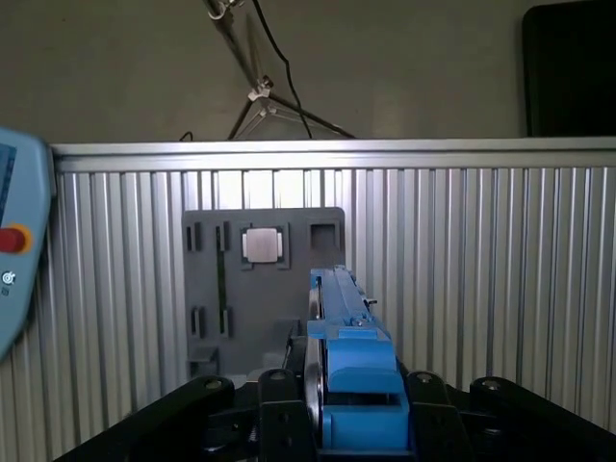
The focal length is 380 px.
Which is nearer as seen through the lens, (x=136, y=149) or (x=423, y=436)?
(x=423, y=436)

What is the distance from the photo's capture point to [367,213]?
1.591 ft

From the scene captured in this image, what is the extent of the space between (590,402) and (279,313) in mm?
434

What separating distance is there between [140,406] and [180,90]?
104.1cm

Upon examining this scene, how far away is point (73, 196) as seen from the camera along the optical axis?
48.5 centimetres

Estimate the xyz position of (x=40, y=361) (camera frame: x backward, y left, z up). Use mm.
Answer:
(-502, 362, -173)

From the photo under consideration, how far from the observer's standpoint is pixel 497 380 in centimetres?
10.2

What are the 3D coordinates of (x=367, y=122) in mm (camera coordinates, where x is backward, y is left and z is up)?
(-1235, -188, 362)

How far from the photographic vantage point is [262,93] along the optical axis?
3.066 ft

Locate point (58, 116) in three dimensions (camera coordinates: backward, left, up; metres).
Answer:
(-1.258, 0.849, 0.392)

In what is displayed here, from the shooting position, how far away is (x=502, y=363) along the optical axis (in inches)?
19.59

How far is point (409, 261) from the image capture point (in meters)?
0.488

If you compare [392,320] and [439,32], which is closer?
[392,320]

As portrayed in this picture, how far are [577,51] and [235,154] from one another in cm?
121.8

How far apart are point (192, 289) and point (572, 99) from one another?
1.263 m

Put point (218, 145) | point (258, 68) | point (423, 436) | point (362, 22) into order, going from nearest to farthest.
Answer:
point (423, 436) → point (218, 145) → point (258, 68) → point (362, 22)

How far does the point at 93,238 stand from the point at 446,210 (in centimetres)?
46.0

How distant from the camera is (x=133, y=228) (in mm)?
488

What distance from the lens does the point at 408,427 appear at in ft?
0.288

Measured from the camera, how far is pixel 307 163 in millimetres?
480

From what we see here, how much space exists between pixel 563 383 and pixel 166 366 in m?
0.531

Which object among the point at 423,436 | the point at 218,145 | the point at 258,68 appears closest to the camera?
the point at 423,436

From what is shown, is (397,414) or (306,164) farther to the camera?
(306,164)
